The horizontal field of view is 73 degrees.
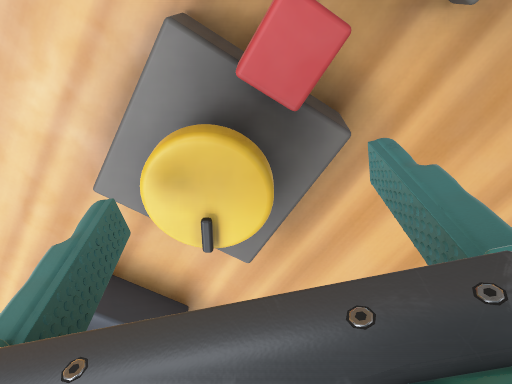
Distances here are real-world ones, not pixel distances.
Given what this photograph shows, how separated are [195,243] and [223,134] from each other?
66mm

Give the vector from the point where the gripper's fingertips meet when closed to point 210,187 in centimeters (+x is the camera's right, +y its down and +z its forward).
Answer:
(-1.7, -0.1, 2.3)

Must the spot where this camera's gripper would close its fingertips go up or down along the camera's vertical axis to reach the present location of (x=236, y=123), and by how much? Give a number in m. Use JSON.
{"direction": "up", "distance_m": 0.038}

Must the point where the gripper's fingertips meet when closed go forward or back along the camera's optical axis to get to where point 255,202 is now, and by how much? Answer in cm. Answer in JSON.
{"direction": "forward", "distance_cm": 2.7}

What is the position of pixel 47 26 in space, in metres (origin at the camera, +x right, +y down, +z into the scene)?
(-0.127, -0.101, 0.212)

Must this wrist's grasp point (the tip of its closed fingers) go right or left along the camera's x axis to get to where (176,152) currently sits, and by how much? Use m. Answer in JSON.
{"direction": "left", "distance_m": 0.032}

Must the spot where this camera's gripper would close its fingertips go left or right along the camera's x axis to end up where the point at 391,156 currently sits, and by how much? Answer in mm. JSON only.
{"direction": "right", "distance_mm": 56}

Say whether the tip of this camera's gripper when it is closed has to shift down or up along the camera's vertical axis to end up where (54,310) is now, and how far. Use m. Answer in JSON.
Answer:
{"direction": "down", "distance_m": 0.036}

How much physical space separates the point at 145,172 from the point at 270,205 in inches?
2.57

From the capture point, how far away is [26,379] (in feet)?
0.202

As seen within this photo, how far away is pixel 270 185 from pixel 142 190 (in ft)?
0.215

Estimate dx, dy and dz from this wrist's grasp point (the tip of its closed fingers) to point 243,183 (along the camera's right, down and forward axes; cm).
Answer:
(0.0, -0.3, 2.1)

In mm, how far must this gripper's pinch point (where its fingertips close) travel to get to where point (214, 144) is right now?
28

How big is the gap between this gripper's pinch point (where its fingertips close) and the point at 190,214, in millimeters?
45

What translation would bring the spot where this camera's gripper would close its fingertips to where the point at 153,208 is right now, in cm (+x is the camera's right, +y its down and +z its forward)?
(-4.8, 1.0, 3.0)

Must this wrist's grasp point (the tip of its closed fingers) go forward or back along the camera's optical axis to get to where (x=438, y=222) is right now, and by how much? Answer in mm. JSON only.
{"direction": "back", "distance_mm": 60}

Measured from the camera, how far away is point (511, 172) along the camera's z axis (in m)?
0.257

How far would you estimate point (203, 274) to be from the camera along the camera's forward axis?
1.029 feet

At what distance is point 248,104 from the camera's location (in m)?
0.194

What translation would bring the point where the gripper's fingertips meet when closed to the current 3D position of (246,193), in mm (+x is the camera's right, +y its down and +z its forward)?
(1, 2, 24)
